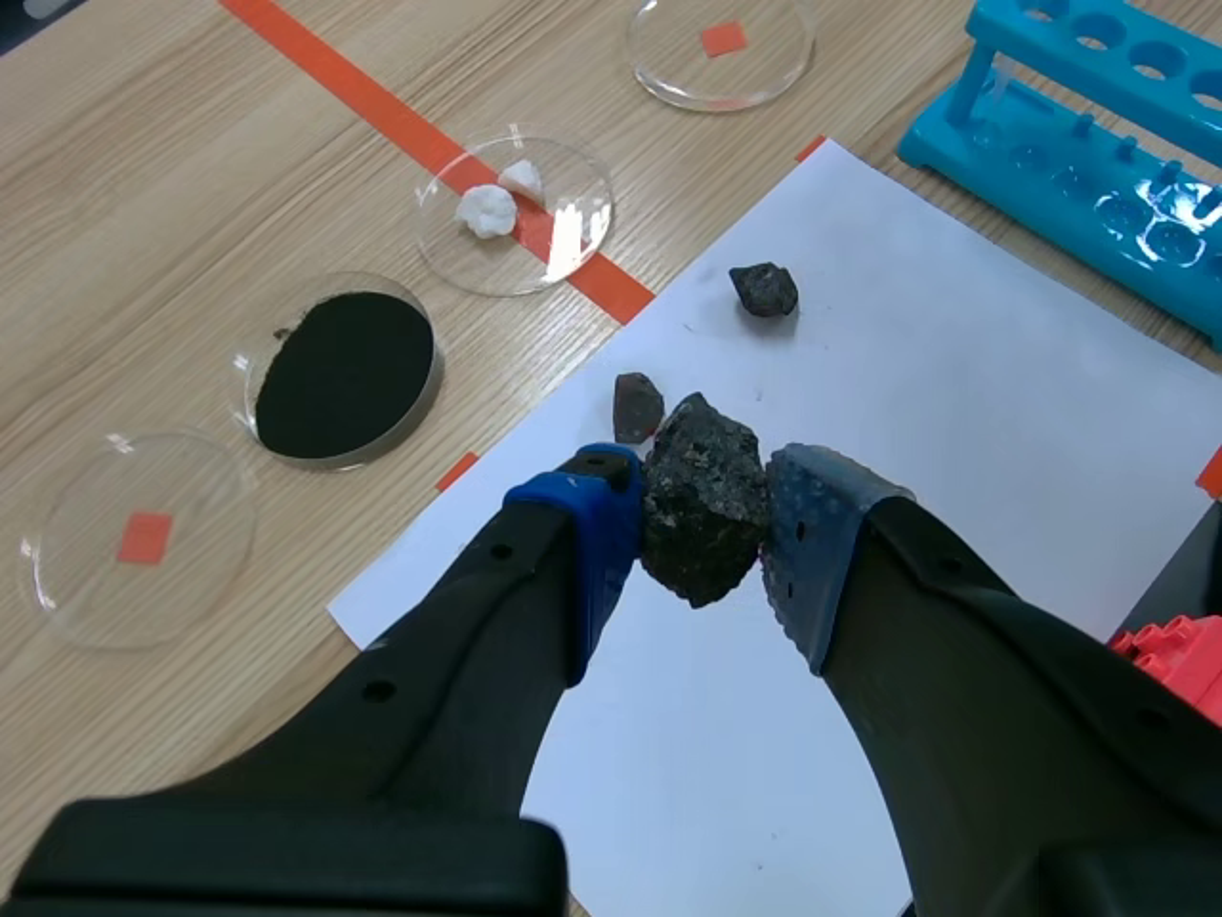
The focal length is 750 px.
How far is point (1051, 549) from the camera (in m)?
0.26
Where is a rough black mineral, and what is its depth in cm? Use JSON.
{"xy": [707, 488], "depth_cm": 13.4}
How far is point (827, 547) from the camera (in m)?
0.12
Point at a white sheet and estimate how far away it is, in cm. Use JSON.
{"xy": [707, 784], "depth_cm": 24.1}
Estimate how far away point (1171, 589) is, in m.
0.25
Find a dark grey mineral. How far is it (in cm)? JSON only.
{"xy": [638, 411], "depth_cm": 27.8}
